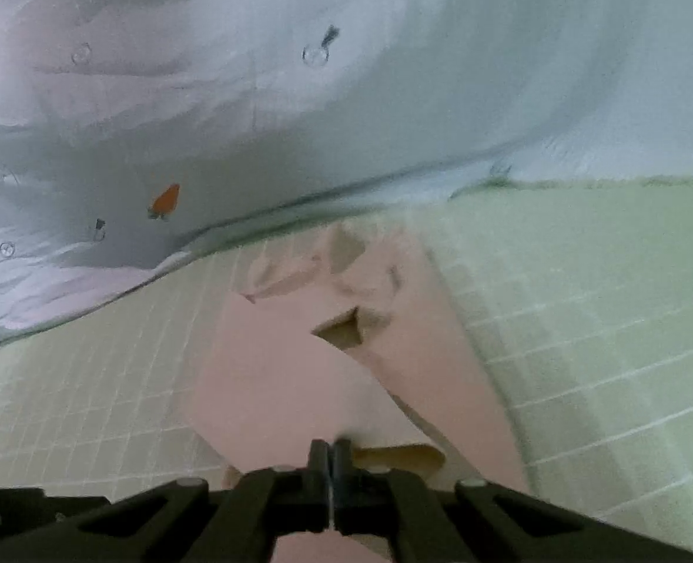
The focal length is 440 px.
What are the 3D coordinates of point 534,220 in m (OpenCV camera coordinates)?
(0.206, -0.073, 0.451)

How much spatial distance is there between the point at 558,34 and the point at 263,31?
354 mm

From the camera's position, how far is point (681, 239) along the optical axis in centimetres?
36.1

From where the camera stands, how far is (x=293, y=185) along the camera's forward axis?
21.63 inches

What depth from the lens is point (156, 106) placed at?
461 millimetres

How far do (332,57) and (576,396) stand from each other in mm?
420

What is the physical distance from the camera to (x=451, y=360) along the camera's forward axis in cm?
30.1

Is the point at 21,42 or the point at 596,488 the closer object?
the point at 596,488

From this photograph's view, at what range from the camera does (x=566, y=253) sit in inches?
15.23

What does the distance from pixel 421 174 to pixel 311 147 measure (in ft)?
0.47

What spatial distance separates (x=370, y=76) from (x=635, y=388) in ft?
1.36

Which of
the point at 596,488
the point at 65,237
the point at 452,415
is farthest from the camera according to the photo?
the point at 65,237

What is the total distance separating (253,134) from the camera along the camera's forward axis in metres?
0.50

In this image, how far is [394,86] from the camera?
1.569 feet

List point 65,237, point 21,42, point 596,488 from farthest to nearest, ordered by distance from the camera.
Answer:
1. point 65,237
2. point 21,42
3. point 596,488

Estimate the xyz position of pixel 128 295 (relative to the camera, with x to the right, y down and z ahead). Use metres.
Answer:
(-0.306, 0.013, 0.562)

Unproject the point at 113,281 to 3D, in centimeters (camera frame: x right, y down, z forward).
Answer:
(-34.1, -0.9, 58.1)

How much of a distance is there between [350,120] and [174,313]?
1.003ft

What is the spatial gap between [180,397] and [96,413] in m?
0.10

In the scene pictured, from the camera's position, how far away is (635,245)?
1.218 ft

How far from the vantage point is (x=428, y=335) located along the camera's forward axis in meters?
0.33

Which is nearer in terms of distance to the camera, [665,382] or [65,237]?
[665,382]
